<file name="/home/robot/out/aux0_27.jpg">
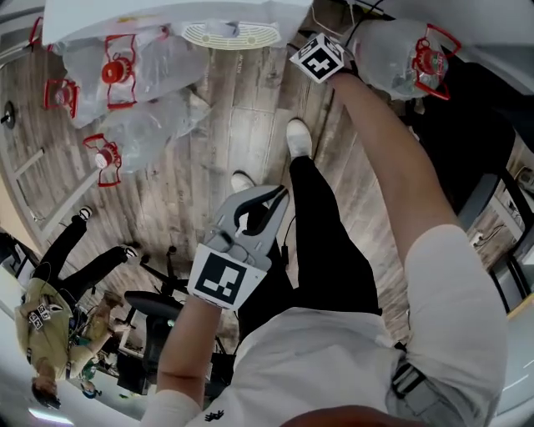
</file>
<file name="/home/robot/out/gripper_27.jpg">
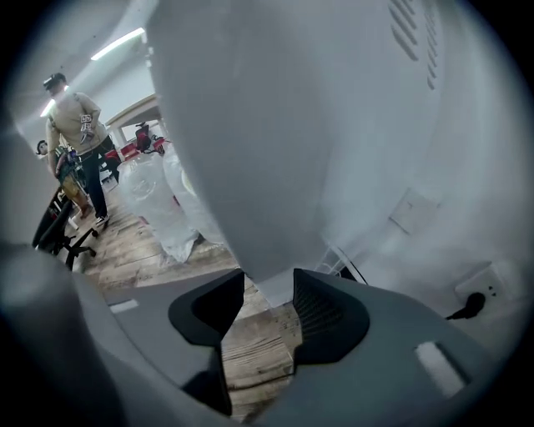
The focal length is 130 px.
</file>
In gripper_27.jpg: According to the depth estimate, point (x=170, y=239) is 20.9 inches from the camera.
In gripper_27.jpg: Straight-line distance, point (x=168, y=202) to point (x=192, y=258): 10.9 inches.
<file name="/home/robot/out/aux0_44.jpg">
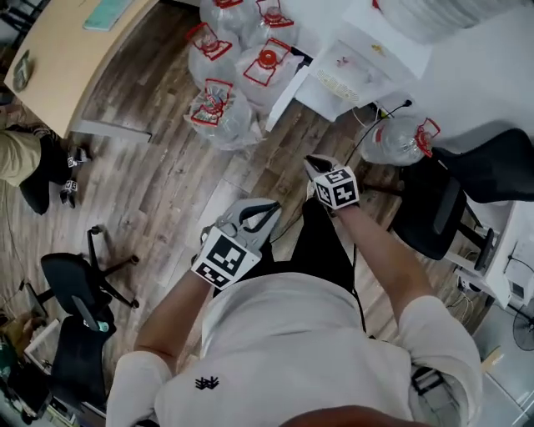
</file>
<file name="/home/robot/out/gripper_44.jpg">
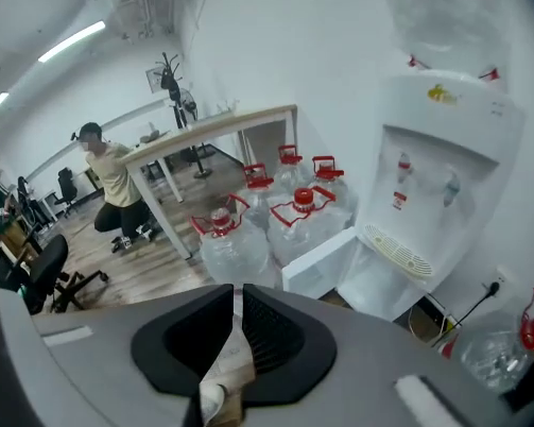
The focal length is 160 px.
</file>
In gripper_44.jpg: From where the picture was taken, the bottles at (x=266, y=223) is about 25.5 inches away.
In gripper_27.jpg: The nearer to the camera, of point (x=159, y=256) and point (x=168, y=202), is point (x=168, y=202).
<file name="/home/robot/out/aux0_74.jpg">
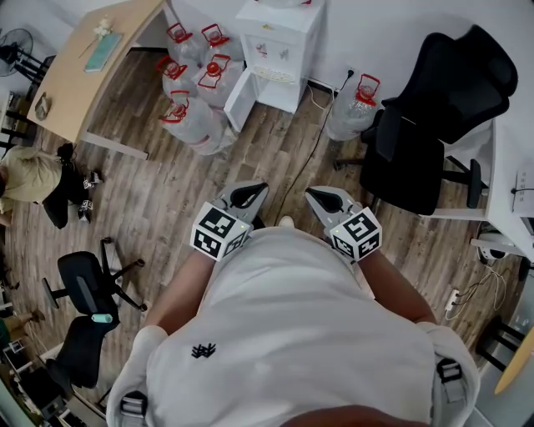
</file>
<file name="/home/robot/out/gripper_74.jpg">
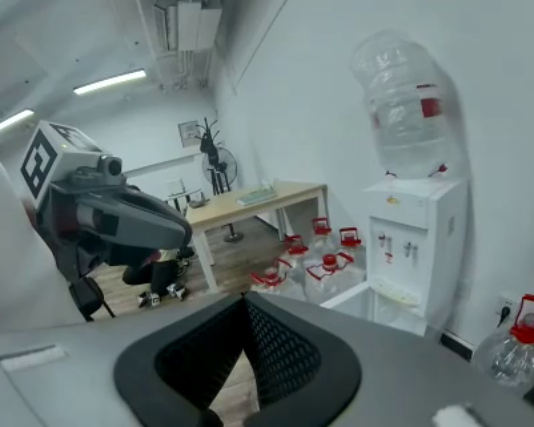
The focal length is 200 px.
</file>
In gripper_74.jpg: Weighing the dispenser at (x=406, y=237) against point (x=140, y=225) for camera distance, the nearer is point (x=140, y=225).
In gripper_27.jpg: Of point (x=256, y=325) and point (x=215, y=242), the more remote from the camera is point (x=215, y=242).
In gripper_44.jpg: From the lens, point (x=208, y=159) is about 109.6 inches away.
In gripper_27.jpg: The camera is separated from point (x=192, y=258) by 20.7 inches.
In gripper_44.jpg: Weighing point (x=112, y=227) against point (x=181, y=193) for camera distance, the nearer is point (x=112, y=227).
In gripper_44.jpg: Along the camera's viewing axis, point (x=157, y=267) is 38.1 inches out.
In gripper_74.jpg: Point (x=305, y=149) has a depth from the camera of 61.2 inches.
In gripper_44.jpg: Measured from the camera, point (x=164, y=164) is 55.1 inches away.
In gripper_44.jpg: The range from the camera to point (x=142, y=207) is 53.2 inches.
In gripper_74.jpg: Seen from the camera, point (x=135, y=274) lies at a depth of 65.8 inches.
